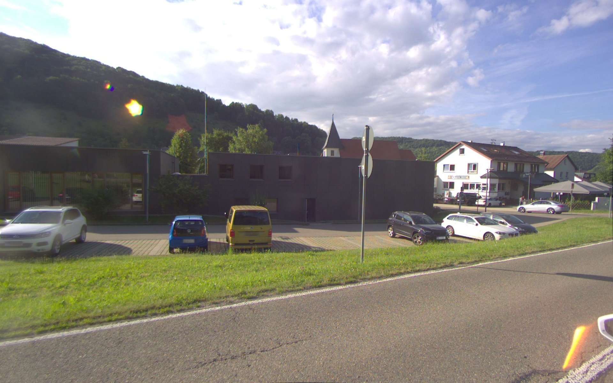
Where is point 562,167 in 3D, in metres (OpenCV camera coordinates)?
(52.85, -5.34, 65.46)

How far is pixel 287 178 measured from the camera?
91.0 ft

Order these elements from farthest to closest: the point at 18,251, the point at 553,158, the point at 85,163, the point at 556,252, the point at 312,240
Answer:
the point at 553,158 > the point at 85,163 > the point at 312,240 > the point at 18,251 > the point at 556,252

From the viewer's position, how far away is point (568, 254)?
806 cm

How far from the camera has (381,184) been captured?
101 ft

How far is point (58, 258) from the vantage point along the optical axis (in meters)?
11.0

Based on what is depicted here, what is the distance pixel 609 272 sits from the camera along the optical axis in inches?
245

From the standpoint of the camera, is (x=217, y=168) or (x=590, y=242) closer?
(x=590, y=242)

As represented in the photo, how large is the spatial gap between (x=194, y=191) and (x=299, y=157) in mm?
9389

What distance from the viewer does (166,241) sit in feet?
50.2

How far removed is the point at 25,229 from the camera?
11.5 metres

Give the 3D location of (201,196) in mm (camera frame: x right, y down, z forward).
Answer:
(-7992, 157, 23399)

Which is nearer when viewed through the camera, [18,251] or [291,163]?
[18,251]

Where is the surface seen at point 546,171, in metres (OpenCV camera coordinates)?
(48.44, -4.40, 64.14)

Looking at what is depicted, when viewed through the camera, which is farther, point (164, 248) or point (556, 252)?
point (164, 248)

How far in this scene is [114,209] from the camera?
939 inches

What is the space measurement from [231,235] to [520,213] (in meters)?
30.7

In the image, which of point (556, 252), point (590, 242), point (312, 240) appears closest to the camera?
point (556, 252)

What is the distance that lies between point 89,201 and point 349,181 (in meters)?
20.5

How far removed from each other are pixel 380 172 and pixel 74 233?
24.2 meters

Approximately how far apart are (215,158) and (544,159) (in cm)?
6955

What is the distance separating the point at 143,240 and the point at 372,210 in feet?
68.1

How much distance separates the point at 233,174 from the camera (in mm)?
26334
